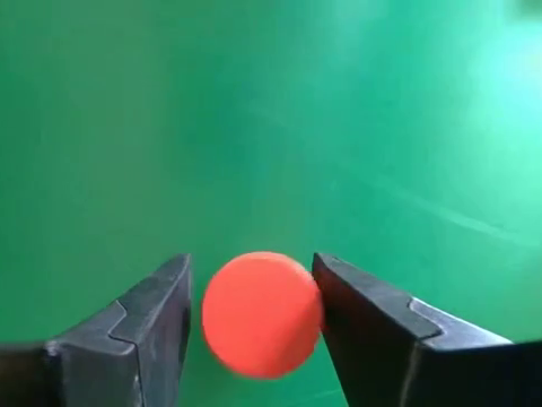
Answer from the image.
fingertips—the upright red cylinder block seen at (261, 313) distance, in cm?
It's 2.6 centimetres.
